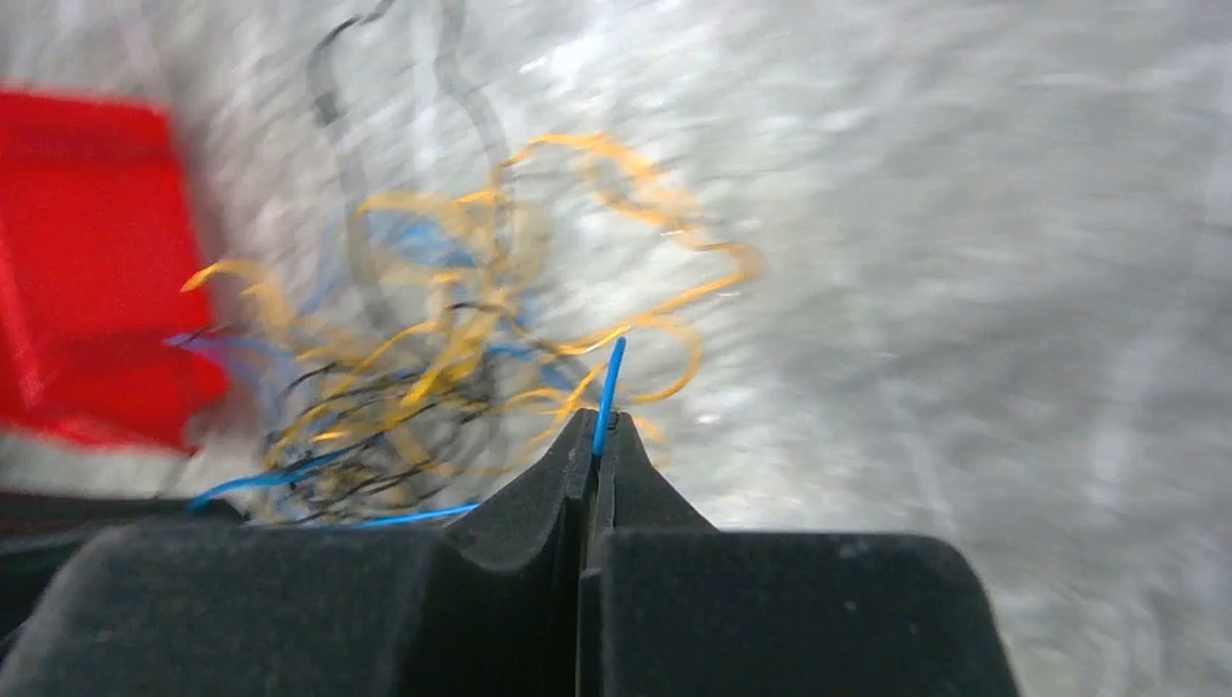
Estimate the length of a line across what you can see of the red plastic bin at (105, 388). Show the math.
Actual size ≈ 15.5 cm
Edge pixels: (113, 103), (113, 443)
Apparent size = 443 - 103 = 340 px
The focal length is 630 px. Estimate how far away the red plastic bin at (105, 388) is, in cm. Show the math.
Depth = focal length · actual size / apparent size = 630 · 15.5 / 340 = 28.7 cm
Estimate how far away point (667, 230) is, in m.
0.192
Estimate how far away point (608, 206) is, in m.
0.201
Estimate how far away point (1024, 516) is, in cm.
16.0
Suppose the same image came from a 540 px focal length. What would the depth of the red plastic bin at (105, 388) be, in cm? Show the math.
Depth = focal length · actual size / apparent size = 540 · 15.5 / 340 = 24.6 cm
